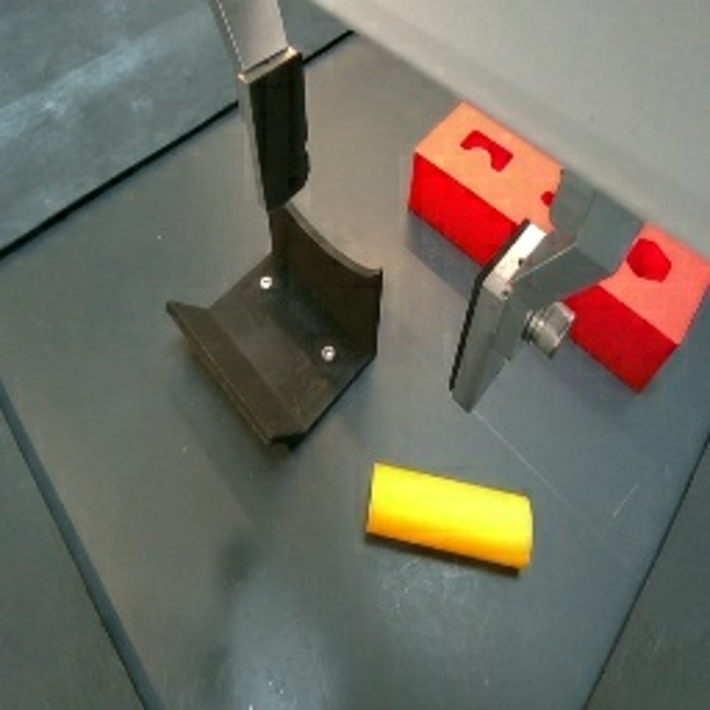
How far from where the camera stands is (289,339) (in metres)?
0.342

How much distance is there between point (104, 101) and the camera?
41.8 centimetres

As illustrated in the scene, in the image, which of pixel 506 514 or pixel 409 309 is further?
pixel 409 309

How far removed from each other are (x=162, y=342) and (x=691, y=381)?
16.56 inches

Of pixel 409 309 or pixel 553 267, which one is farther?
pixel 409 309

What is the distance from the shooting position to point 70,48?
0.405 m

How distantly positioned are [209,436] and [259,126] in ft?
0.670

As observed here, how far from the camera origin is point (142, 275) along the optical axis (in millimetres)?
378

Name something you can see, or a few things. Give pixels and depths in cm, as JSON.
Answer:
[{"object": "short yellow cylinder", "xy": [453, 517], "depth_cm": 26.6}]

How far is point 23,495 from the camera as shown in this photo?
0.913 feet

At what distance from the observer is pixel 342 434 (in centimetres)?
31.5

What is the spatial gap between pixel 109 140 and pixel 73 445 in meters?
0.238

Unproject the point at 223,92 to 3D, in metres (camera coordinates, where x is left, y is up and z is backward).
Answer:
(0.136, 0.216, -0.473)

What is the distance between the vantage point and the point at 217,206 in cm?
41.6

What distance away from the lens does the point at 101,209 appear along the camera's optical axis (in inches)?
16.28

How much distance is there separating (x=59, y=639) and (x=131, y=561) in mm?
49

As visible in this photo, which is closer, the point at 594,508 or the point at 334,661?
the point at 334,661

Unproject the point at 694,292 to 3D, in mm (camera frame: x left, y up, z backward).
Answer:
(-251, 34, -309)
